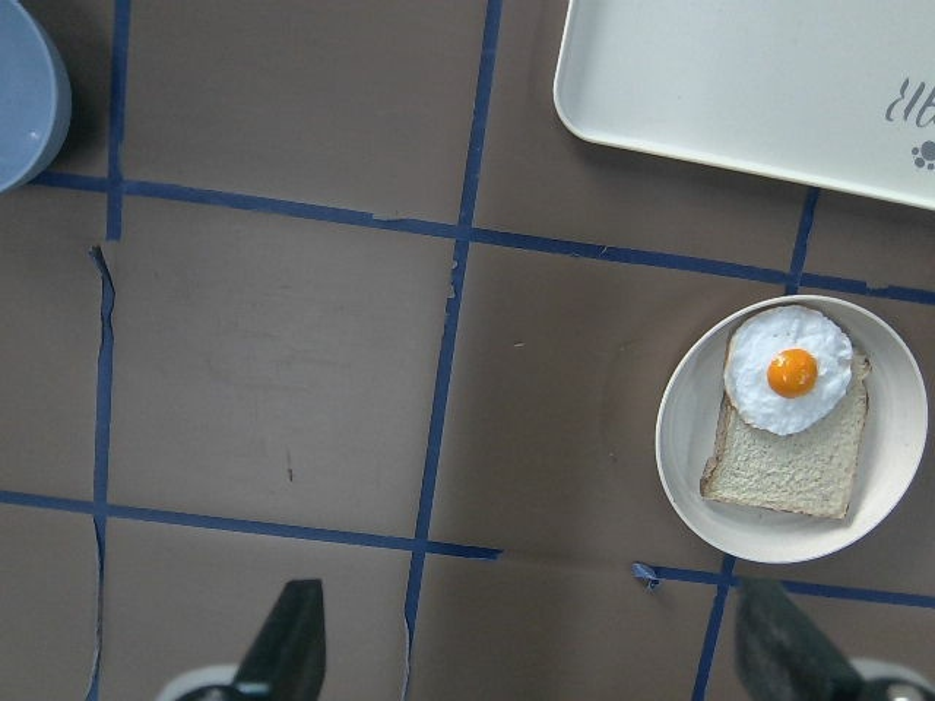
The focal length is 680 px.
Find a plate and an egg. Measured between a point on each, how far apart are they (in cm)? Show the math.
Plate: pixel (754, 533), depth ≈ 51.0 cm
Egg: pixel (786, 368), depth ≈ 46.5 cm
Gap across the image ≈ 12.6 cm
Depth gap = 51.0 − 46.5 = 4.5 cm
Distance = √(gap across the image² + depth gap²) = √(12.6² + 4.5²) = 13.4 cm
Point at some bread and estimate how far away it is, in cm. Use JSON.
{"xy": [799, 473], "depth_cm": 49.6}
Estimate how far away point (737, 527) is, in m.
0.510
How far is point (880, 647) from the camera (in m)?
0.548
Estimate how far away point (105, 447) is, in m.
0.498
